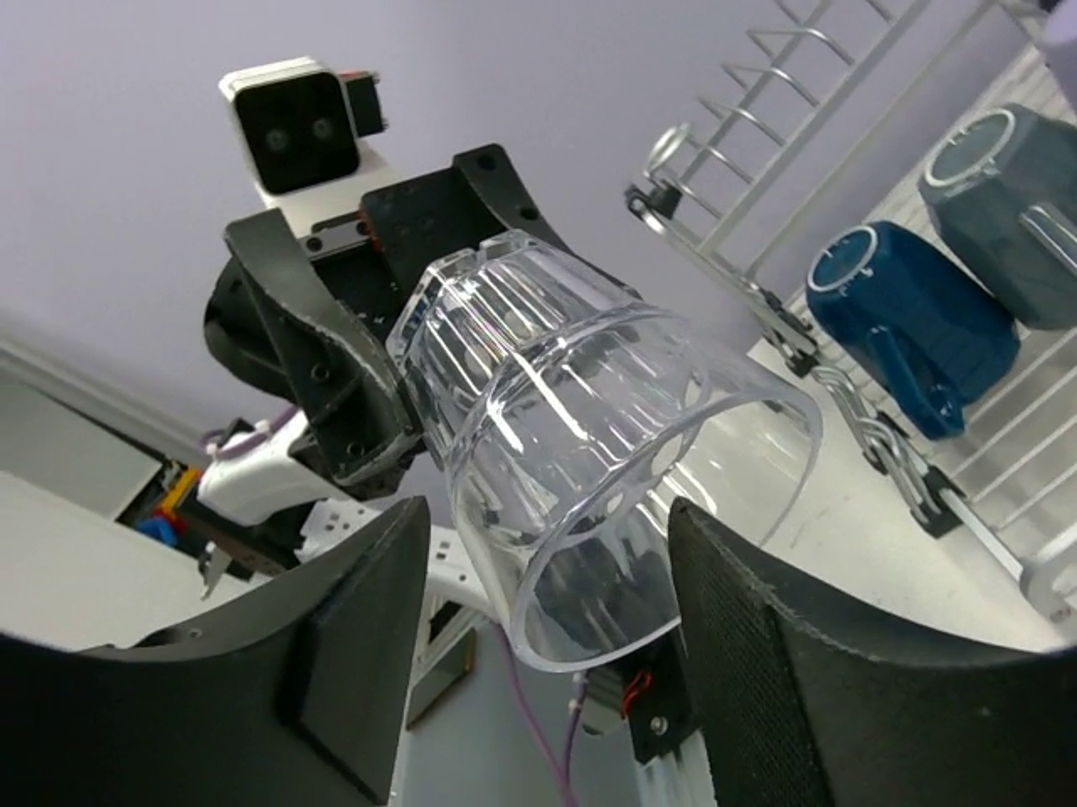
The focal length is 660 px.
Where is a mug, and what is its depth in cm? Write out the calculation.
Position in the image: (1000, 180)
Opposite edges: (997, 110), (997, 296)
Apparent size = 296 − 110 = 186 px
Actual size ≈ 9.9 cm
Distance = focal length × actual size ÷ apparent size = 660 × 9.9 ÷ 186 = 35.1 cm
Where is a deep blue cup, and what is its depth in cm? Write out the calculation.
Position in the image: (933, 337)
Opposite edges: (834, 242), (985, 393)
Apparent size = √((985 − 834)² + (393 − 242)²) = 214 px
Actual size ≈ 12.6 cm
Distance = focal length × actual size ÷ apparent size = 660 × 12.6 ÷ 214 = 38.9 cm
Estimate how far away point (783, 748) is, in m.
0.073
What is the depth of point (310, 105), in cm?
24.8
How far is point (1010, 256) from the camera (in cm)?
34.2
